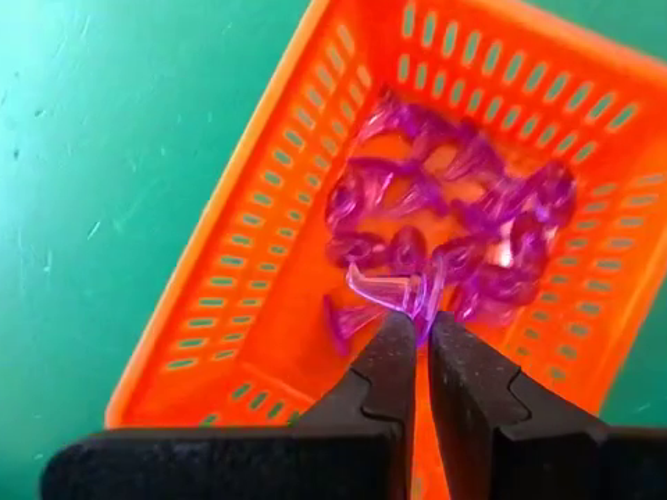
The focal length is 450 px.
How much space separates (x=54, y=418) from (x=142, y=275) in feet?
0.228

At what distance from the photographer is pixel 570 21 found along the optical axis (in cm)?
16.4

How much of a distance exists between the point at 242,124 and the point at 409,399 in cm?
14.9

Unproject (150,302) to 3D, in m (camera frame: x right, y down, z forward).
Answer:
(-0.073, 0.021, 0.189)

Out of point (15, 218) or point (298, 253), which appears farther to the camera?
point (15, 218)

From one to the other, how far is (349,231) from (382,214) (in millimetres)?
14

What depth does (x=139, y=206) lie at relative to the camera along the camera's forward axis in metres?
0.192

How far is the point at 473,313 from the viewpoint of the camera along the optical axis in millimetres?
162

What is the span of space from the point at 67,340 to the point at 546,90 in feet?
0.669

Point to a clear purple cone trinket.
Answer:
[395,290]

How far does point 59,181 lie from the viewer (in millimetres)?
198

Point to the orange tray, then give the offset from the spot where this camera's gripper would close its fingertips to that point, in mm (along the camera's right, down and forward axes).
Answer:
(266,238), offset (-43, -24, 44)

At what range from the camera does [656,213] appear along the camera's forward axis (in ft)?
0.366

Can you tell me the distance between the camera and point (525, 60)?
12.5cm

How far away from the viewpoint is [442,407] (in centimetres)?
8.4

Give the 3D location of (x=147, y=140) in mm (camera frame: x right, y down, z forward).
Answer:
(-75, -45, 192)

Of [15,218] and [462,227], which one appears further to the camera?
[15,218]

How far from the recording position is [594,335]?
4.50 inches

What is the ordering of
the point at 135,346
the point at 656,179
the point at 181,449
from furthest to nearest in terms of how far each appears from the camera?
the point at 135,346
the point at 656,179
the point at 181,449
